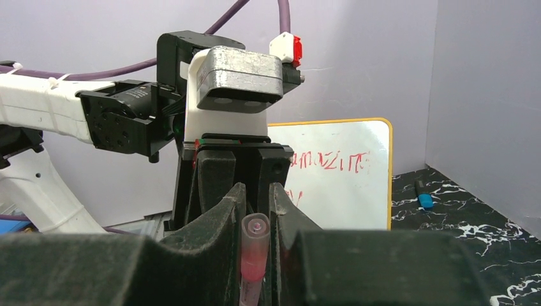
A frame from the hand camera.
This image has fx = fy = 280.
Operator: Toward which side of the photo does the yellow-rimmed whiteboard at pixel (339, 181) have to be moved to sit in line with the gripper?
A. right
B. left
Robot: B
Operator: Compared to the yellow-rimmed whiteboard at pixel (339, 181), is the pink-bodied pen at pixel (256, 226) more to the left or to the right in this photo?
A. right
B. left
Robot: B
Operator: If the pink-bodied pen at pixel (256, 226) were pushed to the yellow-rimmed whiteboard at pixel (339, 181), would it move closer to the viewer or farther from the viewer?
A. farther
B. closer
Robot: A
